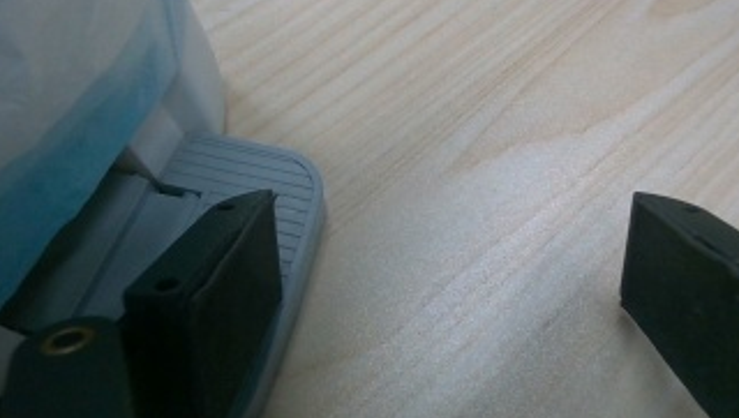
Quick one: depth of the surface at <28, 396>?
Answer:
5.7 cm
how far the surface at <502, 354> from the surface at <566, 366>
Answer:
1.4 cm
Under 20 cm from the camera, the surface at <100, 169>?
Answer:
yes
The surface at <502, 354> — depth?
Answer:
10.8 cm
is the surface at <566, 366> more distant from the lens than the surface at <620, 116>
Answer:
no
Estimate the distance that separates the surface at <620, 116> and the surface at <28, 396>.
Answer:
14.1 cm
